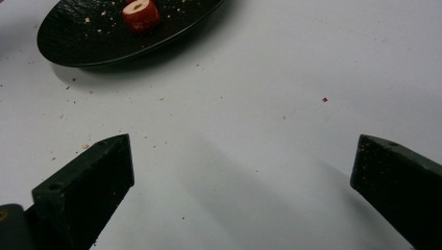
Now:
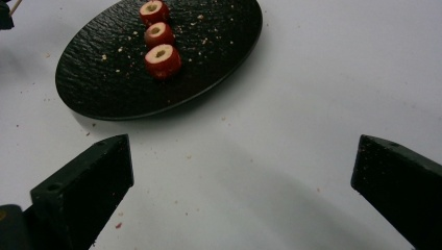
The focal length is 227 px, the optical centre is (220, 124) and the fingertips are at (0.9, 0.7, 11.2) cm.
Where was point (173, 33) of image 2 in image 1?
out of view
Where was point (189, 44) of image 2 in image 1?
[169, 3]
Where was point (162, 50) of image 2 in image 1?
[139, 3]
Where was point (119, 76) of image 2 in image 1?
[100, 35]
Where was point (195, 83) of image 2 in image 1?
[170, 32]
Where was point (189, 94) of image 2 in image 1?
[163, 37]
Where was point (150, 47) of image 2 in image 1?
[128, 3]
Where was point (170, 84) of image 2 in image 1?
[147, 37]
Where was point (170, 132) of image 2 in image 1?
[146, 80]
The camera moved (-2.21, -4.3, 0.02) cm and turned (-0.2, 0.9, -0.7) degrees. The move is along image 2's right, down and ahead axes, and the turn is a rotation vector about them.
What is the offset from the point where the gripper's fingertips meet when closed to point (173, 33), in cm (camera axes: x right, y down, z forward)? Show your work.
Match in image 1: out of view, so can't triangulate
Depth ≈ 24.2 cm
Right of the camera = (x - centre x) · depth / focal length = (173 - 220) · 24.2 / 227 = -5.0 cm
Down from the camera = (y - centre y) · depth / focal length = (33 - 124) · 24.2 / 227 = -9.7 cm
From the fingertips = (right, down, depth) - fingertips = (-5.0, -9.7, 24.2) - (0.9, 0.7, 11.2) = (-5.9, -10.4, 13.0) cm
If I closed now, would that point be between the fingertips? no
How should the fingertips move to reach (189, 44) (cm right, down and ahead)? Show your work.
Match in image 1: (169, 3)
Lens distortion: small
Corrected for the turn = (169, 3) rotated by (0.2, -0.9, 0.7) degrees = (167, 1)
Shift in y = 1 - 44 = -43 px
Pixels from centre = 1 - 124 = -123 px
Depth = (focal length · move down - pixels from centre · move ahead) / shift = (227 · (-4.3) - (-123) · 0.02) / (-43) = (-976.1 - (-2.46)) / (-43) = -973.64 / (-43) = 22.6 cm
Right of the camera = (x - centre x) · depth / focal length = (189 - 220) · 22.6 / 227 = -3.1 cm
Down from the camera = (y - centre y) · depth / focal length = (44 - 124) · 22.6 / 227 = -8.0 cm
From the fingertips = (right, down, depth) - fingertips = (-3.1, -8.0, 22.6) - (0.9, 0.7, 11.2) = (-4.0, -8.7, 11.4) cm
If I closed now, would that point be between the fingertips? no
